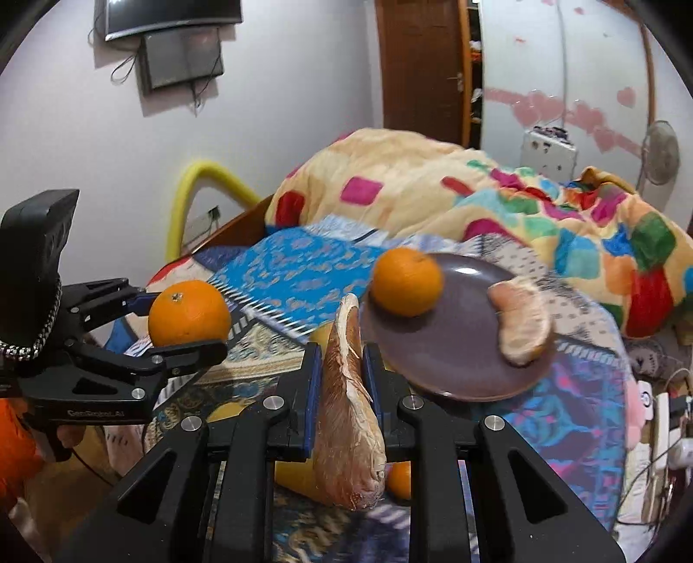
range to the point at (421, 385) ... 0.176 meters
the point at (120, 245) depth (from camera) ... 0.850 meters
nearest to cam (the point at (169, 298)|the point at (211, 433)) ... the point at (211, 433)
lens-to-point at (314, 89) distance ... 1.545 meters
